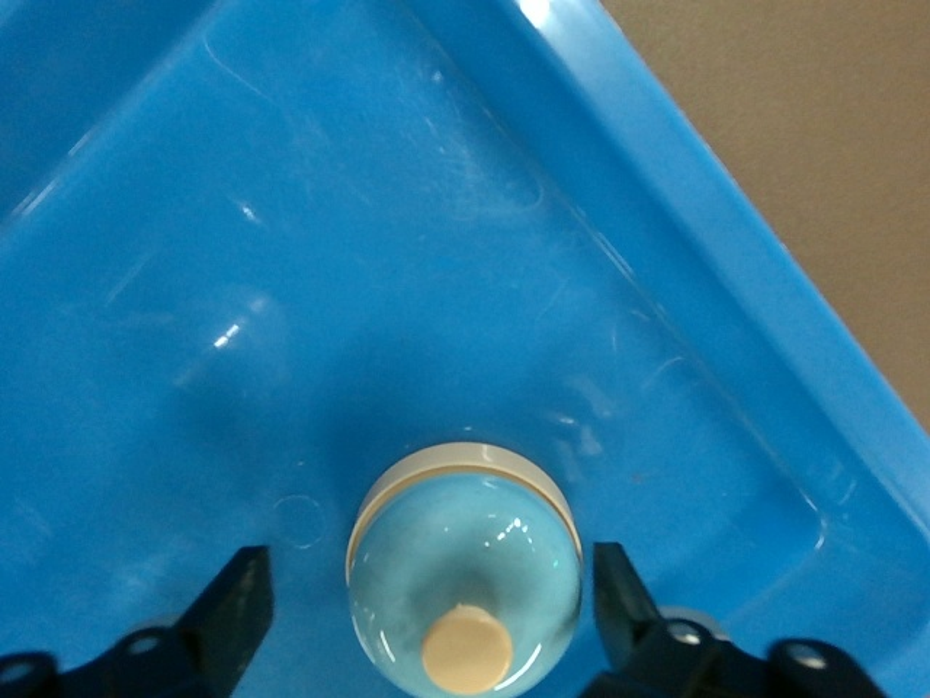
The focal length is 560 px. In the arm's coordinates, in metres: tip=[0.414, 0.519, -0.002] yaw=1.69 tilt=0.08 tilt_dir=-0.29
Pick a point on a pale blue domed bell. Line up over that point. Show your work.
Pale blue domed bell: at (465, 562)
Where the gripper would land: (431, 556)
Offset right in the picture ≈ 0.011 m
Offset up in the picture ≈ 0.018 m
Picture right, in the arm's axes = (cos(yaw), sin(yaw)) = (cos(1.69), sin(1.69)) = (-0.119, 0.993)
Picture up, in the arm's axes = (-sin(yaw), cos(yaw)) = (-0.993, -0.119)
Move = offset right × picture right + offset up × picture up = 0.011 × (-0.119, 0.993) + 0.018 × (-0.993, -0.119) = (-0.019, 0.009) m
New position = tip + move = (0.414, 0.519) + (-0.019, 0.009) = (0.395, 0.528) m
Distance to move = √((-0.019)² + 0.009²) = 0.021 m
Already lined up (within 0.02 m)? 0.021 ≥ 0.02, so no
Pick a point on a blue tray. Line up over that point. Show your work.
Blue tray: at (698, 188)
Where the gripper would land: (431, 556)
Offset right in the picture ≈ 0.060 m
Offset up in the picture ≈ 0.100 m
Picture right, in the arm's axes = (cos(yaw), sin(yaw)) = (cos(1.69), sin(1.69)) = (-0.119, 0.993)
Picture up, in the arm's axes = (-sin(yaw), cos(yaw)) = (-0.993, -0.119)
Move = offset right × picture right + offset up × picture up = 0.060 × (-0.119, 0.993) + 0.100 × (-0.993, -0.119) = (-0.106, 0.048) m
New position = tip + move = (0.414, 0.519) + (-0.106, 0.048) = (0.308, 0.567) m
Distance to move = √((-0.106)² + 0.048²) = 0.116 m
Already lined up (within 0.02 m)? 0.116 ≥ 0.02, so no
